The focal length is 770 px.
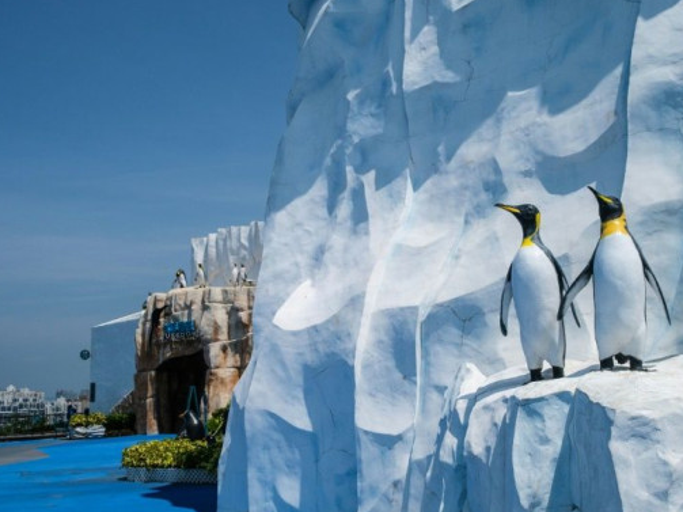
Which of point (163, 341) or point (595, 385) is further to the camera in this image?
point (163, 341)

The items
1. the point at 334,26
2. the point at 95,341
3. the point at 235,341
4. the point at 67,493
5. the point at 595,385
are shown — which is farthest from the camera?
the point at 95,341

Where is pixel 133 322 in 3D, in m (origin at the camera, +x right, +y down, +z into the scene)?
(-7.67, 2.46, 28.51)

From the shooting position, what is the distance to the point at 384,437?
640 cm

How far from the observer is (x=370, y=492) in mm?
6382

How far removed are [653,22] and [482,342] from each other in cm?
270

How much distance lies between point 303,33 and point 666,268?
5.34 metres

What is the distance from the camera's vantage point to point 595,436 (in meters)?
3.32

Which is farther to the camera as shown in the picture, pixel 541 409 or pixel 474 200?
pixel 474 200

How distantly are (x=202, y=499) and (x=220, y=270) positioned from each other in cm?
1362

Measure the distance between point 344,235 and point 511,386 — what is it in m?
3.51

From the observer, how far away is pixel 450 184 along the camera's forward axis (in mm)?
6916

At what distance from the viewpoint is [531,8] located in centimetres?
671

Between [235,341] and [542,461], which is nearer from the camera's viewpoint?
[542,461]

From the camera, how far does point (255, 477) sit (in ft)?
24.6

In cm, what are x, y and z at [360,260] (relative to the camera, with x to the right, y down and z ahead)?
(18, 4, 738)

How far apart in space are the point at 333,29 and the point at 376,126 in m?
1.31

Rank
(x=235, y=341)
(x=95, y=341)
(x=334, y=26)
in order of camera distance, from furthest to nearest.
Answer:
1. (x=95, y=341)
2. (x=235, y=341)
3. (x=334, y=26)

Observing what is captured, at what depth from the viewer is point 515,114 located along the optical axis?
6.58m

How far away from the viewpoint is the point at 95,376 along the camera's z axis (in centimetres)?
2918

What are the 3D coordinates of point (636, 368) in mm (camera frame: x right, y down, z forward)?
(1496, 572, 3884)

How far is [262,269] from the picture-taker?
8.49 m

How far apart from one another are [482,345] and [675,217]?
1.71m
